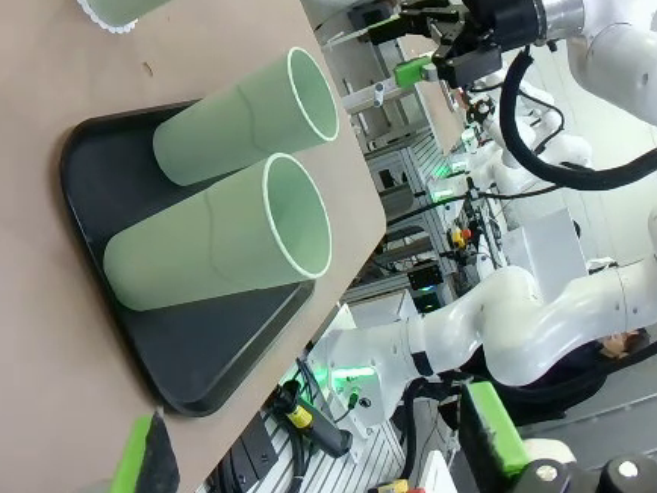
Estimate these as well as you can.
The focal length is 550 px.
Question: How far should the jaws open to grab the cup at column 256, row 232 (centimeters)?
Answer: about 6.9 centimeters

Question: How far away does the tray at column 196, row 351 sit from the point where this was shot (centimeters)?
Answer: about 44.3 centimeters

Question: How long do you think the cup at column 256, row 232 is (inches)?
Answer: about 6.6 inches

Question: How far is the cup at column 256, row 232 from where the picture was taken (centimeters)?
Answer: about 32.0 centimeters

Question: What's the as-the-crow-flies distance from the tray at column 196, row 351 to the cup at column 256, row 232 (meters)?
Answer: about 0.179 meters

